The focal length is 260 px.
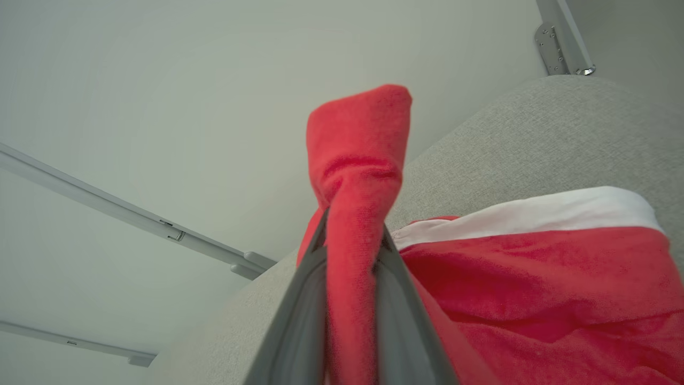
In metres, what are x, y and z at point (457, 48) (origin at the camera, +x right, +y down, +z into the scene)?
(0.197, -0.238, 0.441)

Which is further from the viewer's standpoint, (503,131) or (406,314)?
(503,131)

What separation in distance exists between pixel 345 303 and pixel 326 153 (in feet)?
0.167

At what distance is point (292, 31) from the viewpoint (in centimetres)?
40.2

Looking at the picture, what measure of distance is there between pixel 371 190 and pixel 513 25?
516 mm

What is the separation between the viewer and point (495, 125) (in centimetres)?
26.2

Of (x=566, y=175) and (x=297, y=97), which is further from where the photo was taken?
(x=297, y=97)

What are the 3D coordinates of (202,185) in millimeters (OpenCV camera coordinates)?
(-316, -11, 605)

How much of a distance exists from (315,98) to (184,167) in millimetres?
324

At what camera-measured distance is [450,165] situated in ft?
0.866

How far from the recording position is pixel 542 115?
23.7 centimetres

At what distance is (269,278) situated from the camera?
0.376 m

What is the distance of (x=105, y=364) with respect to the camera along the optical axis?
1044 mm

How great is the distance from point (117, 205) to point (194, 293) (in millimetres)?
410

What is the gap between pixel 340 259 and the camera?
0.245 ft

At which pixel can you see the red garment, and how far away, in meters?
(355,161), 0.091 meters

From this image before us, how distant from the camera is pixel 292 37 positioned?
0.408 metres

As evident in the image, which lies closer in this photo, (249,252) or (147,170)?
(147,170)
